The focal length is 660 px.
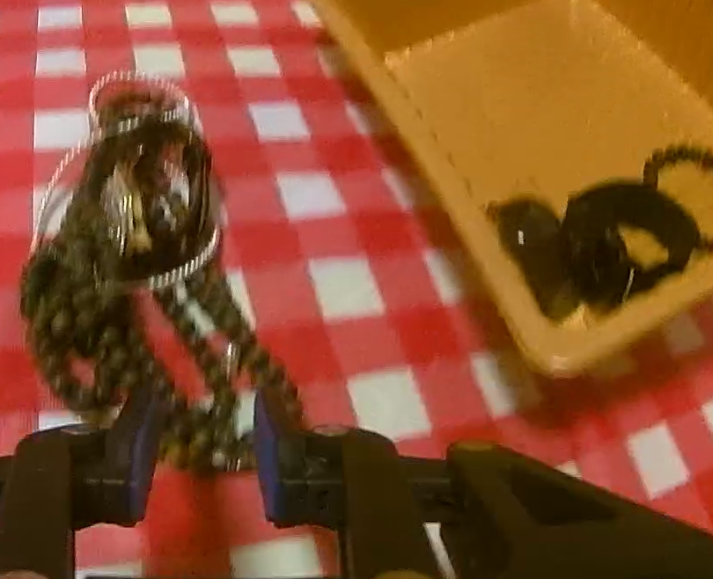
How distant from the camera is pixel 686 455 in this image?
0.835ft

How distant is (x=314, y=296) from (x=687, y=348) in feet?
0.612

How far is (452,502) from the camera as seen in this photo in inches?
3.72

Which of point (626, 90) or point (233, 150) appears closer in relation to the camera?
point (233, 150)

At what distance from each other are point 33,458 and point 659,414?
10.17 inches

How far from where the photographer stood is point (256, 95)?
13.18 inches

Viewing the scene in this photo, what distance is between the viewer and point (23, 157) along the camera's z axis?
264 millimetres

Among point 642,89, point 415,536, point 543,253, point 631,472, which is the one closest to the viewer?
point 415,536

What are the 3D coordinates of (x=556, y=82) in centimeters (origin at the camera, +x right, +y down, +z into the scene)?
(12.1, -11.6, 35.7)

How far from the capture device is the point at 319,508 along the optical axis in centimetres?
9.8

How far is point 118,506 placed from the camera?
0.286 ft

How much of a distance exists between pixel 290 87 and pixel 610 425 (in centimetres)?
23.7

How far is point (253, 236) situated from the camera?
27.2 cm

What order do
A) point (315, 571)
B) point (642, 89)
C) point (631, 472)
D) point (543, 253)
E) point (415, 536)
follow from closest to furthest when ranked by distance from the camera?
point (415, 536)
point (315, 571)
point (631, 472)
point (543, 253)
point (642, 89)

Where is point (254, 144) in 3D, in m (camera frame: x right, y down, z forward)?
(-0.048, -0.070, 0.309)

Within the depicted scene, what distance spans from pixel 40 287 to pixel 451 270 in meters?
0.171

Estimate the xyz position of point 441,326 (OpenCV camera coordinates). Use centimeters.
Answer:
(3.5, 1.5, 26.8)

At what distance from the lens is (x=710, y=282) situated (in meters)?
0.209

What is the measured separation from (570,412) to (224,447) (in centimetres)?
14.0

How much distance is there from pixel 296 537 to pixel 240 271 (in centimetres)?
11.0

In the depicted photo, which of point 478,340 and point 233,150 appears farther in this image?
point 233,150

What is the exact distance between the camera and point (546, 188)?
1.047 feet

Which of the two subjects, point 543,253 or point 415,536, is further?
point 543,253
